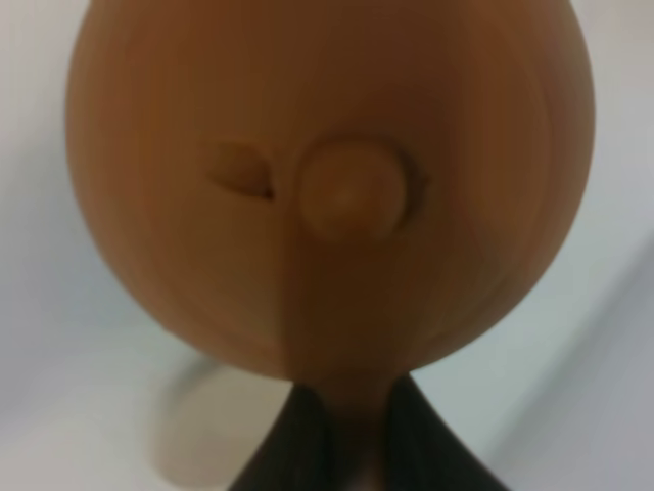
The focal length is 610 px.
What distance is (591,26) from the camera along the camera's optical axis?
0.297 metres

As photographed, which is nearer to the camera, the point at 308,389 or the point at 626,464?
the point at 308,389

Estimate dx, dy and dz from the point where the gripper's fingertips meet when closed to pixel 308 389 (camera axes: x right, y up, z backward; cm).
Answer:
(-0.8, 0.5, 0.9)

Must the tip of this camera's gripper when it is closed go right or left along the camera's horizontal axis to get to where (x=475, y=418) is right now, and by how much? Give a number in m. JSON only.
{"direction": "right", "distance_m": 0.121}

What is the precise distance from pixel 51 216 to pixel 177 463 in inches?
6.98

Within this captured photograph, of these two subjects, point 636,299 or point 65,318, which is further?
point 636,299

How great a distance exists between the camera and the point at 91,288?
0.253m

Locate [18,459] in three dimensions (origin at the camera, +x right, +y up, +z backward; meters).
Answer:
(-0.145, -0.099, -0.294)

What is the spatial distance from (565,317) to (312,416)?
43.5 cm

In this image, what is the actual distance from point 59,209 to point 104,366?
9.0cm

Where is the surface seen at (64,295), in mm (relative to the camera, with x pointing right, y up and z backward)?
(-104, -18, -249)

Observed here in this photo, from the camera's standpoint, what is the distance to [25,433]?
285 millimetres

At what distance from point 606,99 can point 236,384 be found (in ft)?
0.825

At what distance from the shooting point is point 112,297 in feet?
0.856

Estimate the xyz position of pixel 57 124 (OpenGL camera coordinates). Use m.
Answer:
(-0.088, 0.041, -0.205)

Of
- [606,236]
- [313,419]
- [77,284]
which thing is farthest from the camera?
[606,236]

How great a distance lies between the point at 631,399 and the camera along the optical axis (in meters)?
0.478

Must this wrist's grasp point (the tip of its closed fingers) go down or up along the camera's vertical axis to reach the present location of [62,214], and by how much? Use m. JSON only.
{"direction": "up", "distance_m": 0.043}

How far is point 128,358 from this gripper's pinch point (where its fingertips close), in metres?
0.194

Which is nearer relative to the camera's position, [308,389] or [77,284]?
[308,389]

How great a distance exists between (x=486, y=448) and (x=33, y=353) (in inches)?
16.17

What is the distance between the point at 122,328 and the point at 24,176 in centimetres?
8.8

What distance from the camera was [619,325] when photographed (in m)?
0.503

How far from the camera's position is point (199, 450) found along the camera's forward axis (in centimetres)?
34.5

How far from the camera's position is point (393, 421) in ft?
0.323

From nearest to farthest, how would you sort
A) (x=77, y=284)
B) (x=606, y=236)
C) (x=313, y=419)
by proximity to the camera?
1. (x=313, y=419)
2. (x=77, y=284)
3. (x=606, y=236)

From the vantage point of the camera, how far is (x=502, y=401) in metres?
0.523
